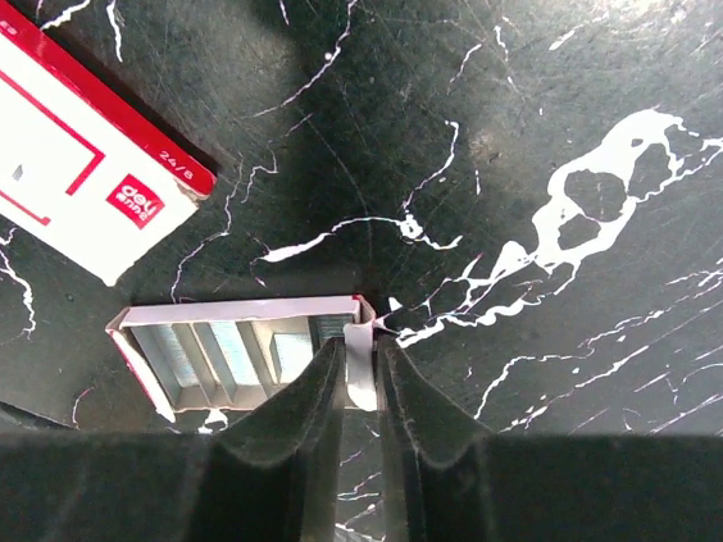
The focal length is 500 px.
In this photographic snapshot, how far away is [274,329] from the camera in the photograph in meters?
0.142

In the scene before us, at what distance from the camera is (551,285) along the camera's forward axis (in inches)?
5.20

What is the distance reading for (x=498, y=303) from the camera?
13.7 cm

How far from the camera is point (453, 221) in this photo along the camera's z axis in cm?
12.2

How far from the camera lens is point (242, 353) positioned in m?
0.149

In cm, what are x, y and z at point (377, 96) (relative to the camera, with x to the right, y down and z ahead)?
(0.3, -3.6, 10.4)

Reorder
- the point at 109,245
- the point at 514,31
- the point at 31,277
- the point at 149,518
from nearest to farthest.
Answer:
1. the point at 149,518
2. the point at 514,31
3. the point at 109,245
4. the point at 31,277

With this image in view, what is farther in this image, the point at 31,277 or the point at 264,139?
the point at 31,277

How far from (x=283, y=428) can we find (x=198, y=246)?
6.7cm

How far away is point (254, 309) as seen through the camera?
0.456 ft

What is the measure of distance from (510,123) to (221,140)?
0.063 meters

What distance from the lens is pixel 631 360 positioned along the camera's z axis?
0.148 metres

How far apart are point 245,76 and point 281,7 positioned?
0.015 m

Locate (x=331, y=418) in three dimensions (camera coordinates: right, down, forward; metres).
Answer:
(-0.006, 0.028, 0.095)

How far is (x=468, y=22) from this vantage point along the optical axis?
9.4 centimetres

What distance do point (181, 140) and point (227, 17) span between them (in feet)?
0.095

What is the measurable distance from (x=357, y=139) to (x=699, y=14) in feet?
0.222

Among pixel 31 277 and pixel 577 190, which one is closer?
pixel 577 190

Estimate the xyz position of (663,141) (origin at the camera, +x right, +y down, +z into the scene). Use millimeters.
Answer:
(64, -28, 106)

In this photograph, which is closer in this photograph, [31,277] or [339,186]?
[339,186]

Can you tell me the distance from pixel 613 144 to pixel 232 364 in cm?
11.8

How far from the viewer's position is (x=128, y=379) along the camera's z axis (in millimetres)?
168

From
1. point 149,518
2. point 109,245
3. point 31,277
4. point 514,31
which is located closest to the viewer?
point 149,518
